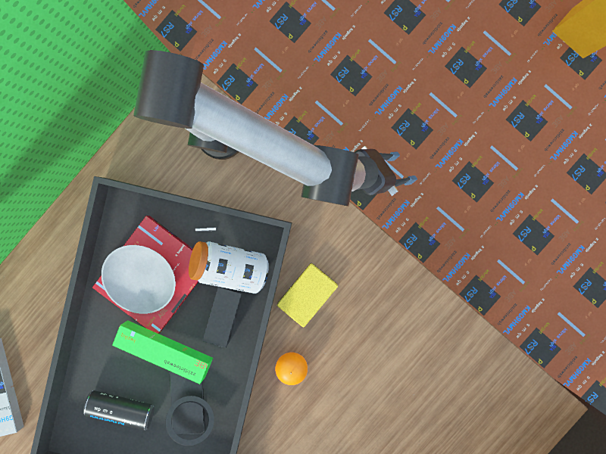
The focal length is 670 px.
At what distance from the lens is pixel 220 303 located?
1332 mm

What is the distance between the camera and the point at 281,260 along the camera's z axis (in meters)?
1.316

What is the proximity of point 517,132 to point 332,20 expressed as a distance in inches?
28.35

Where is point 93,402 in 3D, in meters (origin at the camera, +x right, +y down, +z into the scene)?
(-0.424, 0.357, 1.351)

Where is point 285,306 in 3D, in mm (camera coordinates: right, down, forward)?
(-35, 162, 1369)

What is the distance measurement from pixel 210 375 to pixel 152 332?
0.153 metres

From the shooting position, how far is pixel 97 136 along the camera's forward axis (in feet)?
6.467

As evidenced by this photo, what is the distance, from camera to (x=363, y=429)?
1.399 m

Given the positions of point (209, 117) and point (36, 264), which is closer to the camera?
point (209, 117)

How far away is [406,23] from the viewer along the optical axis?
2217 mm

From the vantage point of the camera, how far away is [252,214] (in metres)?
1.314

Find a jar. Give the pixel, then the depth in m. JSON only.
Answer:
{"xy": [228, 267], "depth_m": 1.282}

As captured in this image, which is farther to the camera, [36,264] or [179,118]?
[36,264]

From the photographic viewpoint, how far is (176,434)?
1395mm

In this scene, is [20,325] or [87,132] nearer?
[20,325]

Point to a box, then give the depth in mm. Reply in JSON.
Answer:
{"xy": [162, 351], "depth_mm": 1323}

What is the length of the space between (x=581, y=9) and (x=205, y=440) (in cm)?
160.5

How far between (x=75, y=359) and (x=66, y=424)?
14.1cm

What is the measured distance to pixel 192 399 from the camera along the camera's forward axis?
4.474 feet
